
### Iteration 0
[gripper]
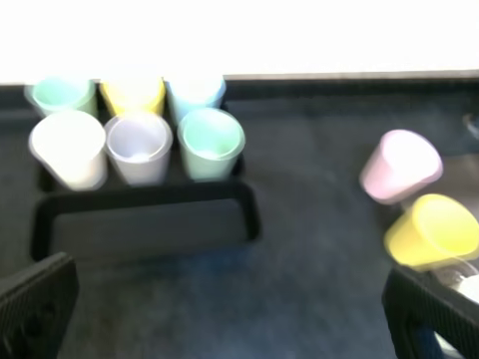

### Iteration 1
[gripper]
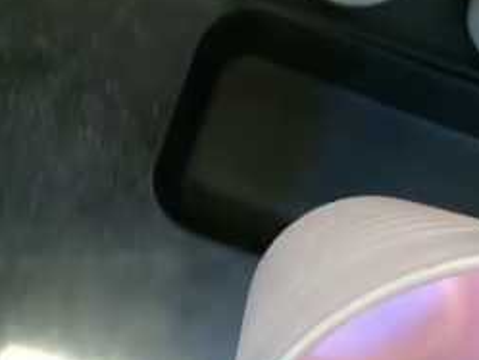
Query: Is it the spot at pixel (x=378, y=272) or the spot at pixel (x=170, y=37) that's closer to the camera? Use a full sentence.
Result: Between the spot at pixel (x=378, y=272) and the spot at pixel (x=170, y=37), the lens is nearest to the spot at pixel (x=378, y=272).
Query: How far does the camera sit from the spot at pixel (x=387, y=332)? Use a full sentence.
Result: Seen from the camera, the spot at pixel (x=387, y=332) lies at a depth of 6.6 inches.
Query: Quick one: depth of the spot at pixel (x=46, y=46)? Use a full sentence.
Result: By my estimate, the spot at pixel (x=46, y=46) is 10.7 inches from the camera.
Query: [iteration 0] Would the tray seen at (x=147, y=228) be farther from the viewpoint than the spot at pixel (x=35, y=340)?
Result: Yes
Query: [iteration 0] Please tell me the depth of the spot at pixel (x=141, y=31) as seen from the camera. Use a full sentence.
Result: The range from the camera to the spot at pixel (x=141, y=31) is 16.0 inches.
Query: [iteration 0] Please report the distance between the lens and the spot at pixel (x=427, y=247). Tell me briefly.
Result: The depth of the spot at pixel (x=427, y=247) is 15.2 inches.
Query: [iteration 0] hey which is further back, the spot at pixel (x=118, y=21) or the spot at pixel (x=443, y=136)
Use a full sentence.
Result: Between the spot at pixel (x=118, y=21) and the spot at pixel (x=443, y=136), the more distant from the lens is the spot at pixel (x=443, y=136).
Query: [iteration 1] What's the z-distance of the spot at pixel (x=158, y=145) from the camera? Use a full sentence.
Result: The distance between the camera and the spot at pixel (x=158, y=145) comes out to 10.7 inches.
